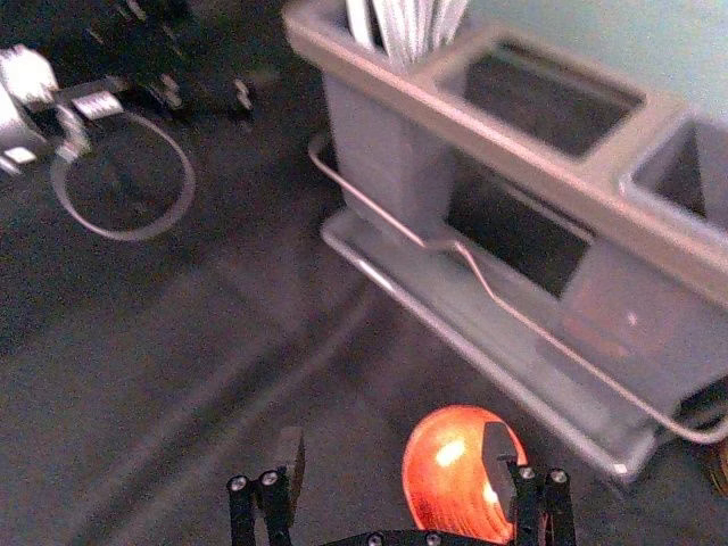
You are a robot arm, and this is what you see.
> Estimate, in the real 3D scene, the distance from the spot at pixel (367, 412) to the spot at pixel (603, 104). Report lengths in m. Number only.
0.197
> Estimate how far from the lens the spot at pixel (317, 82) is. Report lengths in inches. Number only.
17.4
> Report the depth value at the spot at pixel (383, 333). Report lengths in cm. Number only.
29.2
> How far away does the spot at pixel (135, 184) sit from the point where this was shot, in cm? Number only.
38.6
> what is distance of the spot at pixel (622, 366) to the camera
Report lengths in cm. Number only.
19.3
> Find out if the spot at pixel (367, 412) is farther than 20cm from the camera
Yes
